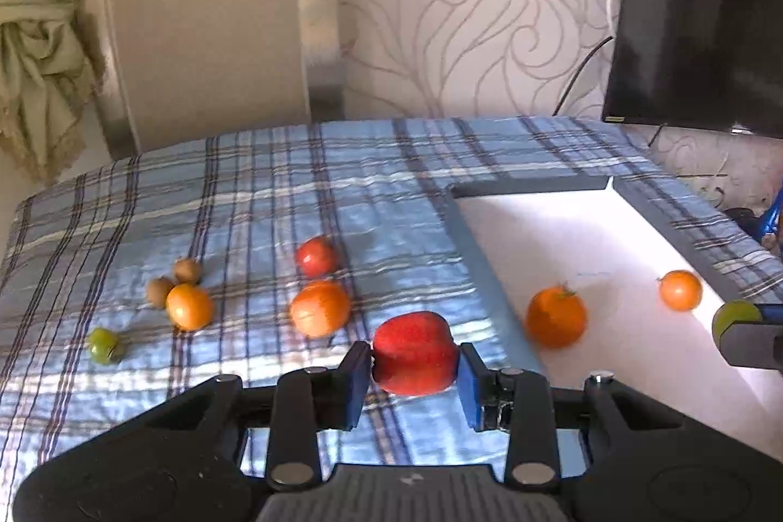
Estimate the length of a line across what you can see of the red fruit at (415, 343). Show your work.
Physical size ≈ 3.0 cm
Edges: (415, 312), (415, 395)
Apparent size = 395 - 312 = 83 px
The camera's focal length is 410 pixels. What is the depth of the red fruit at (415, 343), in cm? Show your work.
Distance = focal length · physical size / apparent size = 410 · 3.0 / 83 = 14.8 cm
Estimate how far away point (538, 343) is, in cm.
24.6
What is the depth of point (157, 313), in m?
0.271
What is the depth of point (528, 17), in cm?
58.7
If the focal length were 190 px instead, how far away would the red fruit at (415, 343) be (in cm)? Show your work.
Distance = focal length · physical size / apparent size = 190 · 3.0 / 83 = 6.9 cm
